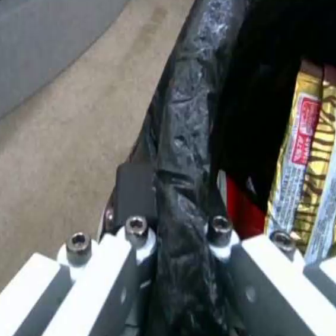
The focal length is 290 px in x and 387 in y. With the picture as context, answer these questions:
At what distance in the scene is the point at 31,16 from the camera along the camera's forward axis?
547 mm

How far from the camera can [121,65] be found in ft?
2.541

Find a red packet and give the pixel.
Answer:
(248, 212)

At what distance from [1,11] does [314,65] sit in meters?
0.521

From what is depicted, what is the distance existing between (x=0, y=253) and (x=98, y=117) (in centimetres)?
30.7

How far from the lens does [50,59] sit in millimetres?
643

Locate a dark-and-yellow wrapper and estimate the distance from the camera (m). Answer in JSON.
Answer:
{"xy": [319, 164], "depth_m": 0.188}

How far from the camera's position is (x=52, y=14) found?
59.9cm

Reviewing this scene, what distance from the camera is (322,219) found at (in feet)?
0.636

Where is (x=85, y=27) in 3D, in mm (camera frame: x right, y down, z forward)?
(-212, -272, 721)

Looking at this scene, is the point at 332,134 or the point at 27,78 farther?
the point at 27,78

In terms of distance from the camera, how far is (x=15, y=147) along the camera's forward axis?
56.6 centimetres

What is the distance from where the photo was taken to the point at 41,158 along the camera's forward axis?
57.2 centimetres

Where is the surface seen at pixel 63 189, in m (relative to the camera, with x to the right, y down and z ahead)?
(-0.206, 0.031, 0.551)

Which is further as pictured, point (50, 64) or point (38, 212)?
point (50, 64)

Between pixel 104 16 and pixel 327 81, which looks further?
pixel 104 16

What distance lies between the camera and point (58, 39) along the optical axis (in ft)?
2.119

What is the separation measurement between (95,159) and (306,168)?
48.2 centimetres

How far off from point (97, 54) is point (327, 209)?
697 mm
